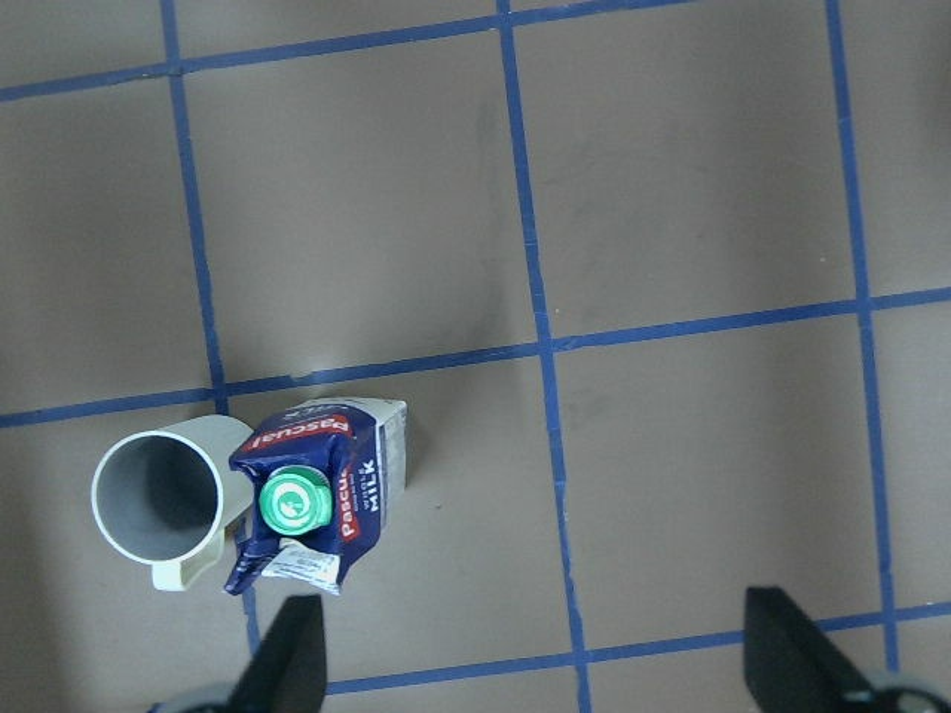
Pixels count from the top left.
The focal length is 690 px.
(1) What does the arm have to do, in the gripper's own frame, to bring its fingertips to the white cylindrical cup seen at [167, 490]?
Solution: left 234mm, then down 74mm, then forward 323mm
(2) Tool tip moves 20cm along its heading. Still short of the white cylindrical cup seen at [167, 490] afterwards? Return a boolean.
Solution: true
